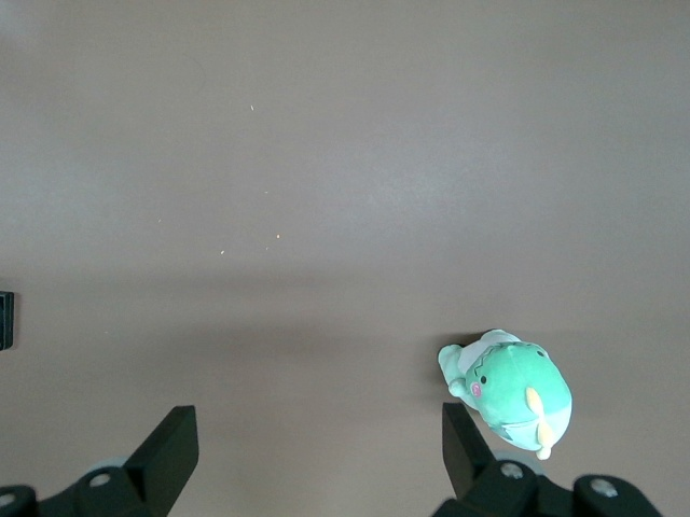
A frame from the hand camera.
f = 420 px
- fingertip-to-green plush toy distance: 32 centimetres
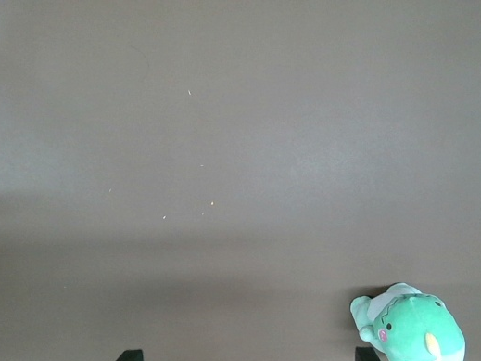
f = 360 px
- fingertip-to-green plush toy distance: 32 centimetres
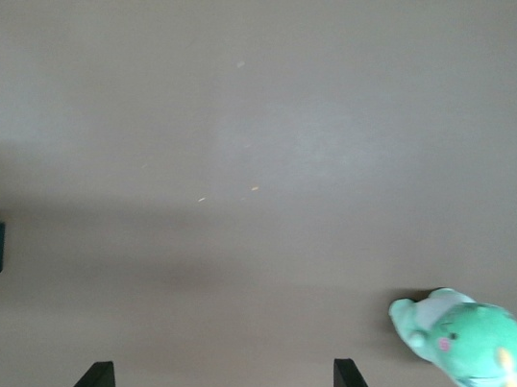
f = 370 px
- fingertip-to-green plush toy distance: 37 centimetres
